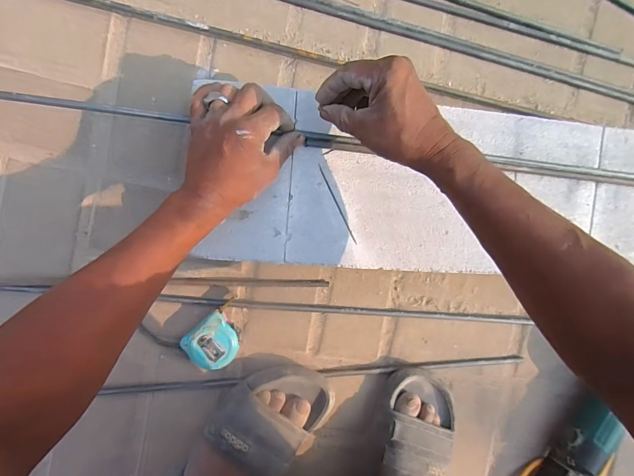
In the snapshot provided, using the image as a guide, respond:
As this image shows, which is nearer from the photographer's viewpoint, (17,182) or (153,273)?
(153,273)

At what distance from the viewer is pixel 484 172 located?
0.280m

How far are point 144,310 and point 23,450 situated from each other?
0.372 ft

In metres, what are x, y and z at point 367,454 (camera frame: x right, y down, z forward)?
(0.075, 0.320, 0.511)

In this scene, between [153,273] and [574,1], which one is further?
[574,1]

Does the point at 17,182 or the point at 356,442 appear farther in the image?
the point at 356,442

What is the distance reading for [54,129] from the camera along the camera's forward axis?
0.426 m

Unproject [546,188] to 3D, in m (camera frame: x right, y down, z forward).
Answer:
(0.296, -0.064, 0.446)

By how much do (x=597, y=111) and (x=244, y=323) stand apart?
0.616 metres

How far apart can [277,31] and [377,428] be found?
0.575 metres

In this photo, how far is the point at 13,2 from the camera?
1.314 ft

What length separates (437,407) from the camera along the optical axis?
499mm

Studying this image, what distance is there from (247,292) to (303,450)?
0.785 ft

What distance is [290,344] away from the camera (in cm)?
49.0

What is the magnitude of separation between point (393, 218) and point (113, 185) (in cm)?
35.9

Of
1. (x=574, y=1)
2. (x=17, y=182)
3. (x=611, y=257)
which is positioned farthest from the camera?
(x=574, y=1)

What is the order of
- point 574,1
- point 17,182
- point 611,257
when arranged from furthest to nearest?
1. point 574,1
2. point 17,182
3. point 611,257

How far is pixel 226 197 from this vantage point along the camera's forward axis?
33.3cm

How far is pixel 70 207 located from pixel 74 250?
5.5 cm

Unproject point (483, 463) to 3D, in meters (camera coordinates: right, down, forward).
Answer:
(0.260, 0.352, 0.541)

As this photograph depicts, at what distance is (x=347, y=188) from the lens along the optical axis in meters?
0.411

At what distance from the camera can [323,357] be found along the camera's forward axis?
0.503 metres

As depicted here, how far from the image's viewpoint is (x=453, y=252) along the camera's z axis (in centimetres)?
43.8
